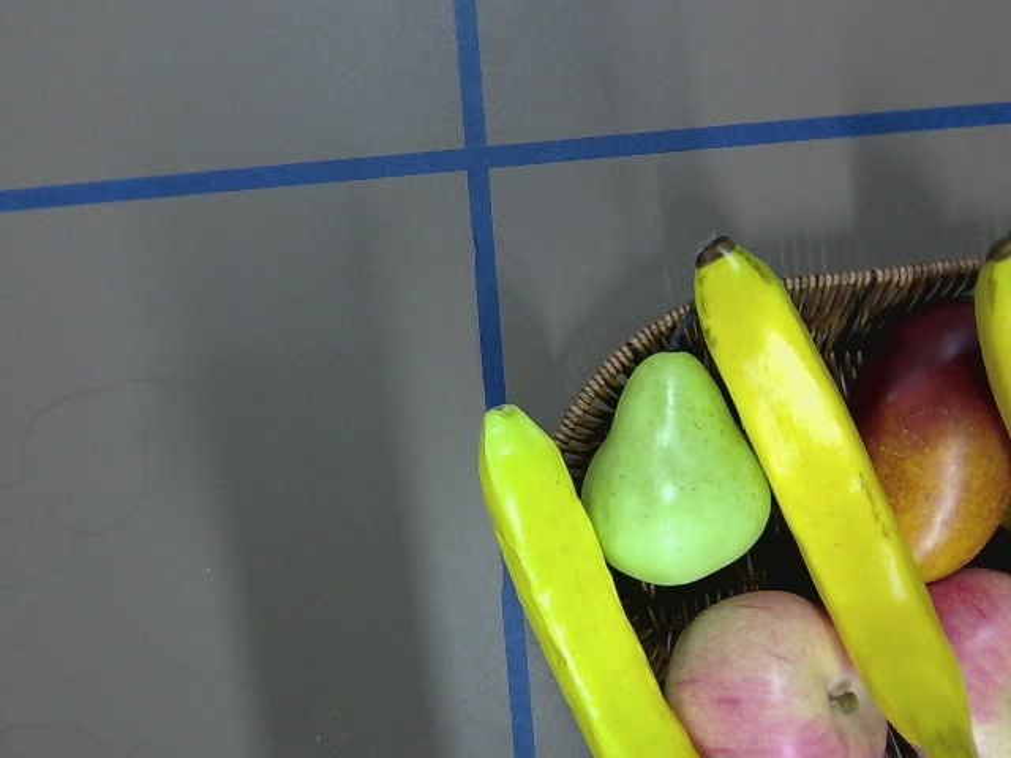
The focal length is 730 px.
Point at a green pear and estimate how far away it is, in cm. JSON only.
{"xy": [675, 488], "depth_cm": 27.3}
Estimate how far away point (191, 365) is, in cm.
34.7
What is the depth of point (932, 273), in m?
0.296
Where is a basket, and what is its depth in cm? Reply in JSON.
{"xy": [847, 308], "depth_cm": 31.2}
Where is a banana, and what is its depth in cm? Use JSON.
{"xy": [784, 394], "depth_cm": 27.0}
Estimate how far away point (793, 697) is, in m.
0.266
